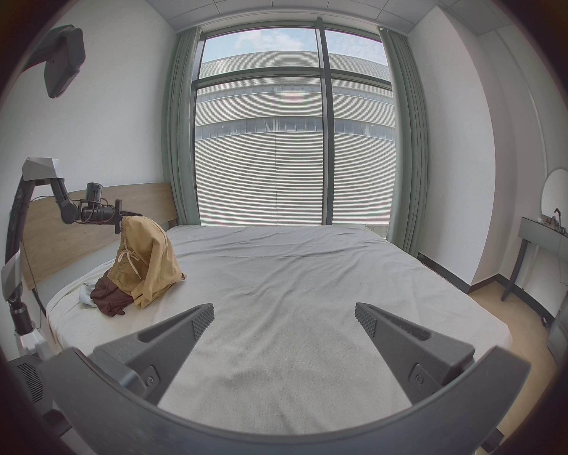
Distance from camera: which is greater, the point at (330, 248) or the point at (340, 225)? The point at (340, 225).
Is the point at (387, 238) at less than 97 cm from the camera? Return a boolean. False
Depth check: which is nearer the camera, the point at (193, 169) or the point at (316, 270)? The point at (316, 270).
